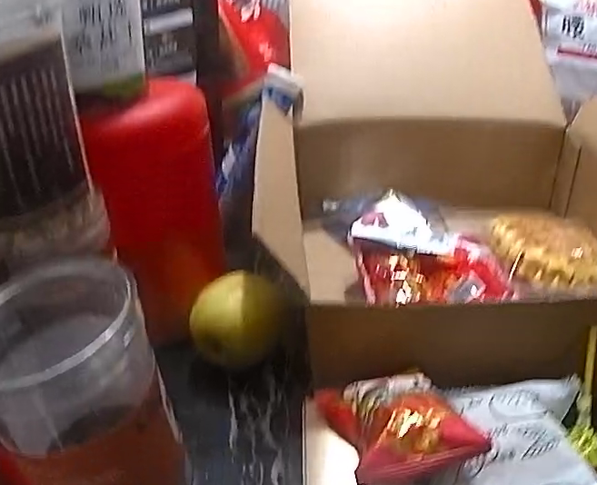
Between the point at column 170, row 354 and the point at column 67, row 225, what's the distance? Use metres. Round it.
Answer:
Looks like 0.13 m.
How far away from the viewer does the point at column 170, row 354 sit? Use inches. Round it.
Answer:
Somewhere near 13 in.
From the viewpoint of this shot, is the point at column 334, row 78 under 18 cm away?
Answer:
no
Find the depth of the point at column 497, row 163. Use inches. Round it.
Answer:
Depth: 18 in.
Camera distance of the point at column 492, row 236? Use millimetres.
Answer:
Maybe 379 mm.
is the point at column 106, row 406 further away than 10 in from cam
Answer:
no
